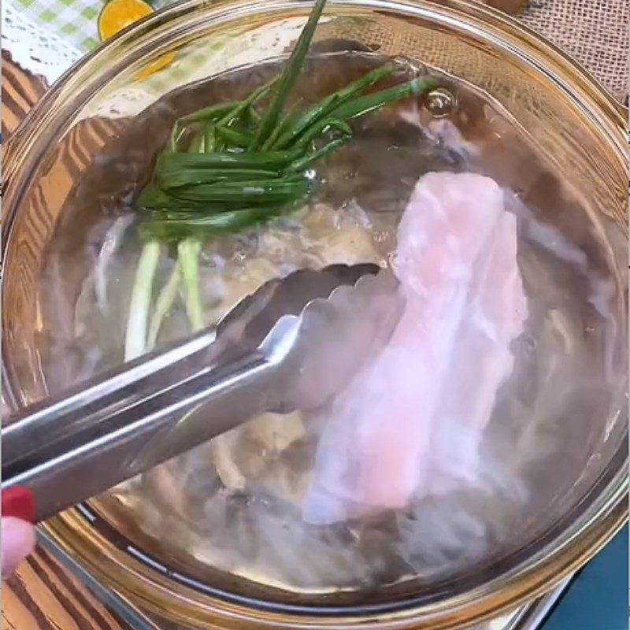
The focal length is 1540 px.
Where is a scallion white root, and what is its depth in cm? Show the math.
Location: (142, 301)
Endpoints: (131, 359), (151, 241)
Span in the image = √((151 - 131)² + (359 - 241)²) = 120 px
Actual span ≈ 4.3 cm
Depth = focal length × actual span / span in the image = 1540 × 4.3 / 120 = 55.2 cm
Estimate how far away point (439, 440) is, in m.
0.527
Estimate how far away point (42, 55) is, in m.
0.667
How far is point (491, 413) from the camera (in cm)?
53.2
